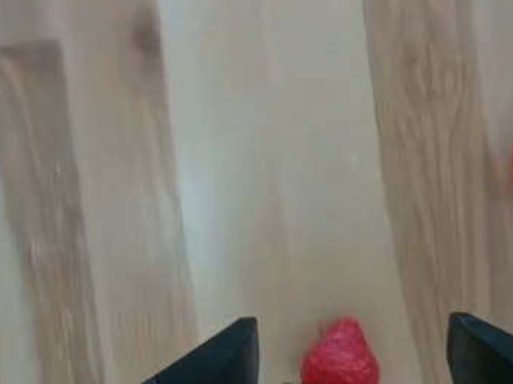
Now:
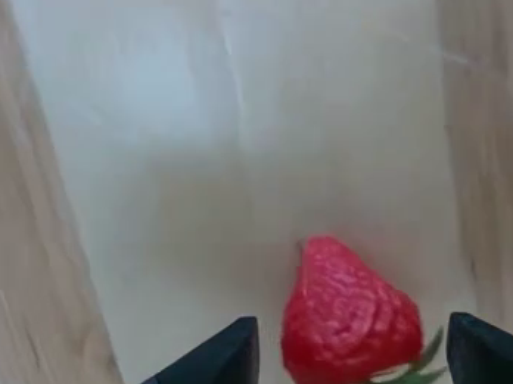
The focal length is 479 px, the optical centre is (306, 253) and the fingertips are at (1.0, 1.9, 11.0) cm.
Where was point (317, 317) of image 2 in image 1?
[331, 355]
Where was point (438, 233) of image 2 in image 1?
[395, 319]
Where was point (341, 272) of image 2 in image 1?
[342, 335]
